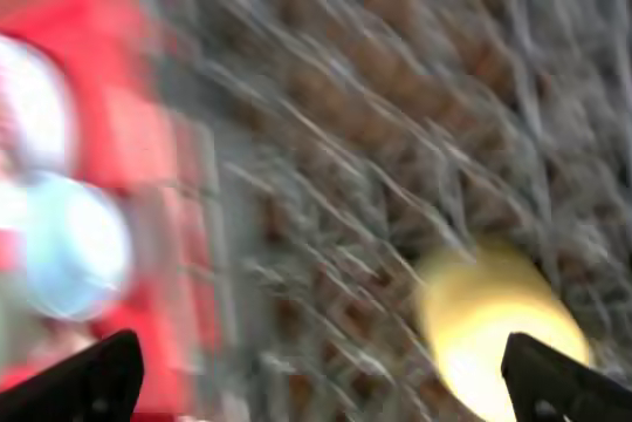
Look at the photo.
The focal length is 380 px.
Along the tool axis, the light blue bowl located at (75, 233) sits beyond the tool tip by 9 in.
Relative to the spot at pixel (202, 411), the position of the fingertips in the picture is higher.
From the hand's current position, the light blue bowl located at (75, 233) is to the left.
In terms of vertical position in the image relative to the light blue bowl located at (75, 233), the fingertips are further down.
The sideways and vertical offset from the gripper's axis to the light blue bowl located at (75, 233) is 9 in left and 4 in down.
